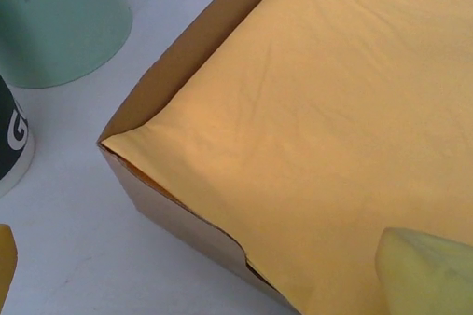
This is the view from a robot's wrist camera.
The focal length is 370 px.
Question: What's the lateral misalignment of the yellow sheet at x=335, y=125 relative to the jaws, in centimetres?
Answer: I'd say 5.4 centimetres to the right.

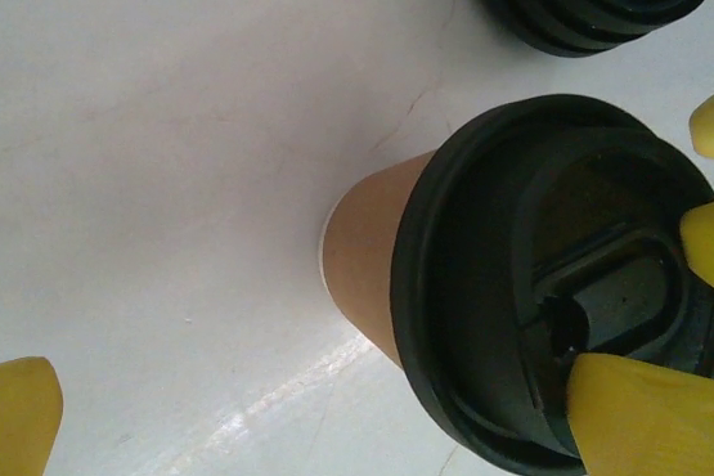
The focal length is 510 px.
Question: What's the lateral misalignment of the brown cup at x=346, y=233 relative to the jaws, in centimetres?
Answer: I'd say 1.2 centimetres to the right.

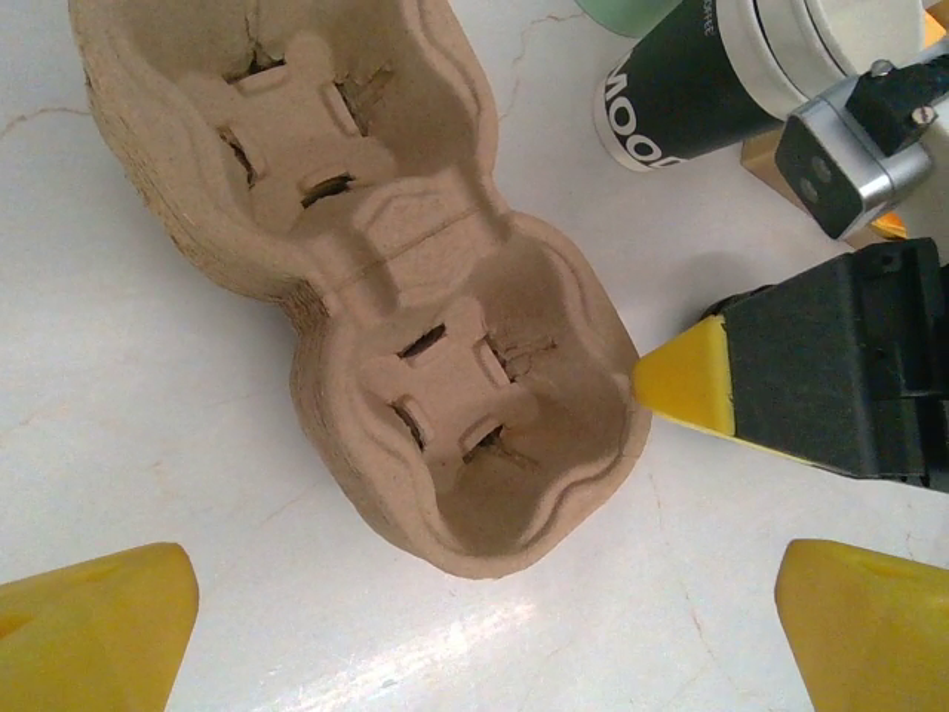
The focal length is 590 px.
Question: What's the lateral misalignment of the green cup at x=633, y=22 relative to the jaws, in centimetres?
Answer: I'd say 8.8 centimetres to the right.

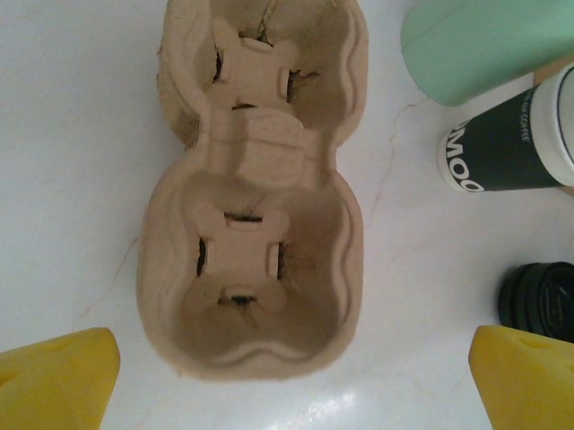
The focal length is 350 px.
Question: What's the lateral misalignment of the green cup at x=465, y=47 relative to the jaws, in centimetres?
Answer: I'd say 13.6 centimetres to the right.

